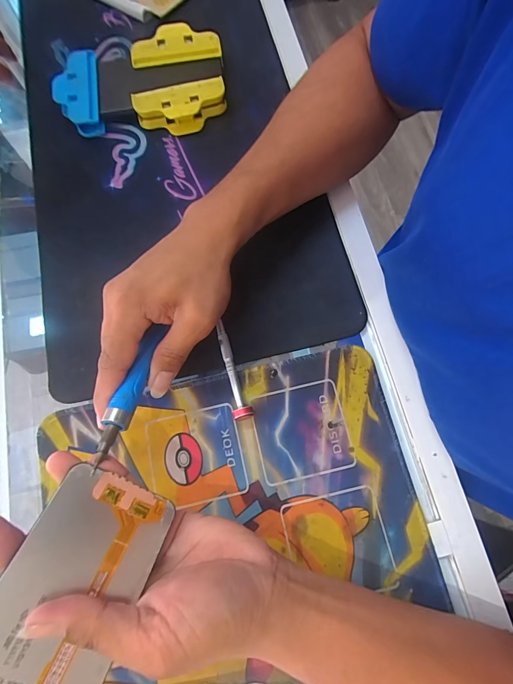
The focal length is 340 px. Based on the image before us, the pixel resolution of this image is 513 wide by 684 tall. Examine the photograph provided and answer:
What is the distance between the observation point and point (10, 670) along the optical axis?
0.547 feet

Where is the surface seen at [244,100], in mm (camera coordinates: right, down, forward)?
(-14, -282, 402)

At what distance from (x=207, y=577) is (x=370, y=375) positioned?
0.200 meters

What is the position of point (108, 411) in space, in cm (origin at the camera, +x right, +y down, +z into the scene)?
(-10.0, 4.7, 23.3)

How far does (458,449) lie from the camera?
26.4 centimetres

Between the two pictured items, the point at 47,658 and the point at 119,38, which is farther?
the point at 119,38

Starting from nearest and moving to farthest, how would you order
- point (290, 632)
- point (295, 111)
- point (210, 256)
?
point (290, 632) < point (210, 256) < point (295, 111)

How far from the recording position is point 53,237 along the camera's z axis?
1.152ft

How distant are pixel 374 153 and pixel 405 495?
0.317 m

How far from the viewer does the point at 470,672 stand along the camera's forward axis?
0.200 m

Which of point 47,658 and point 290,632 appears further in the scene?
point 290,632

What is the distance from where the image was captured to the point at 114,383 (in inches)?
9.43

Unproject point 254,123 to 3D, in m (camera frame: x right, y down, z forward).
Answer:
(-0.002, -0.246, 0.388)

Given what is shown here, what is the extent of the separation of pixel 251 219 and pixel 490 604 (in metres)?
0.347

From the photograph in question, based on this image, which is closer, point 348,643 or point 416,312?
point 348,643

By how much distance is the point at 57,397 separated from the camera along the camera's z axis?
0.309 m

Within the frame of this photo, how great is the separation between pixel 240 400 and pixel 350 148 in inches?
9.84

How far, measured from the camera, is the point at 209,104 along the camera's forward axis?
0.375 meters

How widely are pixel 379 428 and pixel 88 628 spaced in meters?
0.234

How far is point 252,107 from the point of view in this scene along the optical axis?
0.399m

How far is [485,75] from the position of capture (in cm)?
19.1

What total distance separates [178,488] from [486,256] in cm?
27.1

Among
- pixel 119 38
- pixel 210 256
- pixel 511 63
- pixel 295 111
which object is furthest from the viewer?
pixel 119 38
